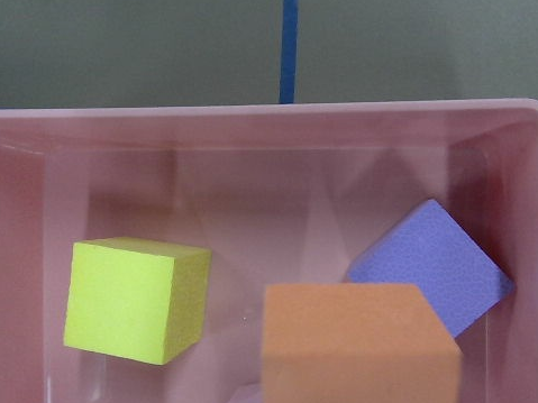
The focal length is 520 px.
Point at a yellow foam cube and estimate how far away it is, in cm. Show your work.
Pixel: (138, 291)
Endpoints: (70, 292), (204, 308)
Size in the image = √((204 − 70)² + (308 − 292)²) = 135 px
Actual size ≈ 8.3 cm
Depth = focal length × actual size ÷ size in the image = 520 × 8.3 ÷ 135 = 32.0 cm
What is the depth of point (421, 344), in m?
0.154
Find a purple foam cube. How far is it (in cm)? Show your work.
Pixel: (428, 252)
Endpoints: (388, 234), (471, 323)
Size in the image = √((471 − 388)² + (323 − 234)²) = 122 px
Actual size ≈ 6.2 cm
Depth = focal length × actual size ÷ size in the image = 520 × 6.2 ÷ 122 = 26.4 cm
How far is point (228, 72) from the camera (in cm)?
35.0
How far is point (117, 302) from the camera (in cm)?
29.6
